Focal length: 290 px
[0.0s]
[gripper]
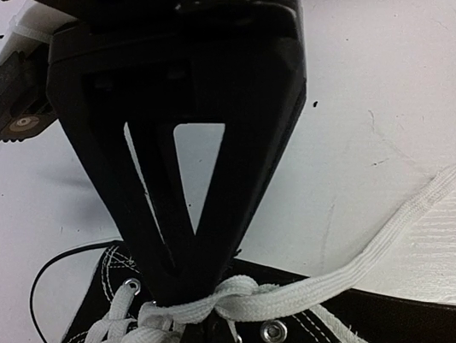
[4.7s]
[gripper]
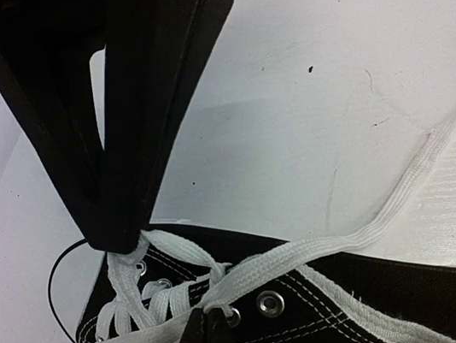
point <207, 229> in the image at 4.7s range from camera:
13 centimeters
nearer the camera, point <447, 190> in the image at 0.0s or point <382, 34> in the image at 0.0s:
point <447, 190> in the image at 0.0s
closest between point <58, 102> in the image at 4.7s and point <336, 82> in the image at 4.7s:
point <58, 102> in the image at 4.7s
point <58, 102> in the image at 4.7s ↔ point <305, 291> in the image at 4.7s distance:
9 centimeters
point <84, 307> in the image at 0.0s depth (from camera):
12 centimeters
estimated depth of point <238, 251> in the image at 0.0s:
15 centimeters
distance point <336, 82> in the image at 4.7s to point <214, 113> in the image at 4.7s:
9 centimeters
